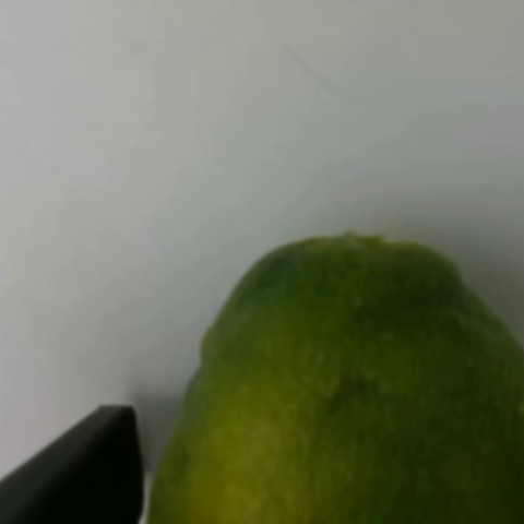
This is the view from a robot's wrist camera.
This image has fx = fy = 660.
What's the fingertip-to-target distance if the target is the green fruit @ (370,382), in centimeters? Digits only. 4.2
